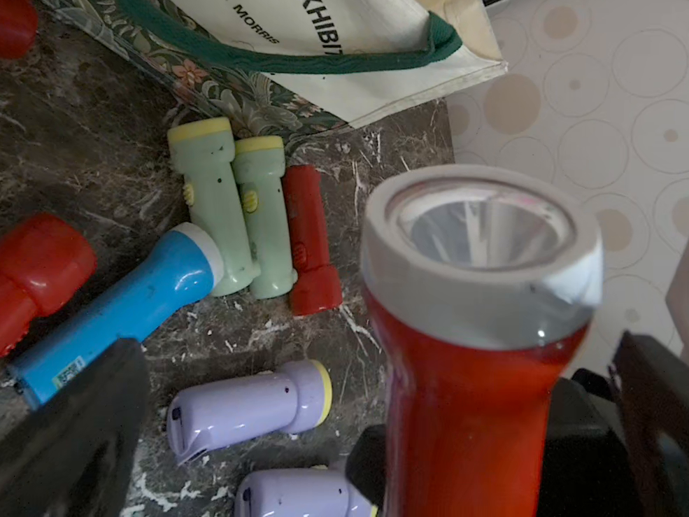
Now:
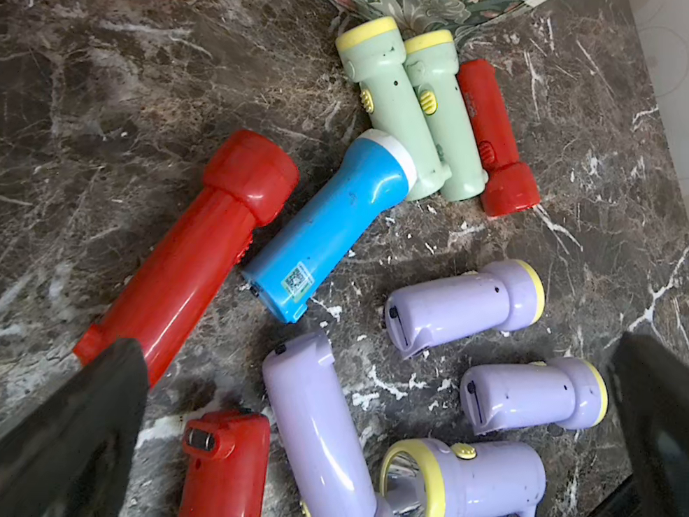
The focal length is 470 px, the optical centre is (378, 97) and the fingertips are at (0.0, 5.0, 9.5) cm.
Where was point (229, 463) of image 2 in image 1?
out of view
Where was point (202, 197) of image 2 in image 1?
out of view
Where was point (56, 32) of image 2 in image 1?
out of view
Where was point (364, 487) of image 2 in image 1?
out of view
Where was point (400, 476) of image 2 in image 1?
out of view
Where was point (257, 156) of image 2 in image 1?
[52, 242]
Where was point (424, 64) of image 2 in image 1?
[251, 165]
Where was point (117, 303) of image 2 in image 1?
out of view
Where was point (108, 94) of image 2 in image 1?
out of view
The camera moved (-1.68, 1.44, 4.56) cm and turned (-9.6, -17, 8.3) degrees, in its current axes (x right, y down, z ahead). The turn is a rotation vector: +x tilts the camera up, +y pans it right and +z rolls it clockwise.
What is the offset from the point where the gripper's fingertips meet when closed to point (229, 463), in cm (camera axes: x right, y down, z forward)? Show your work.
Match in image 1: out of view, so can't triangulate
Depth by eye ≈ 21.2 cm
Right of the camera ≈ -6.7 cm
Down from the camera ≈ 15.5 cm
From the fingertips = (right, down, depth) - fingertips = (-6.7, 15.5, 21.2) - (0.0, 5.0, 9.5) = (-6.7, 10.5, 11.7) cm
If I closed now, would that point be between the fingertips? no
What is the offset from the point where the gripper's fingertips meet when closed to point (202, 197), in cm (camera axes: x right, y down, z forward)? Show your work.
Match in image 1: out of view, so can't triangulate
Depth by eye ≈ 23.9 cm
Right of the camera ≈ -8.9 cm
Down from the camera ≈ 4.8 cm
From the fingertips = (right, down, depth) - fingertips = (-8.9, 4.8, 23.9) - (0.0, 5.0, 9.5) = (-8.9, -0.2, 14.4) cm
If I closed now, would that point be between the fingertips? no
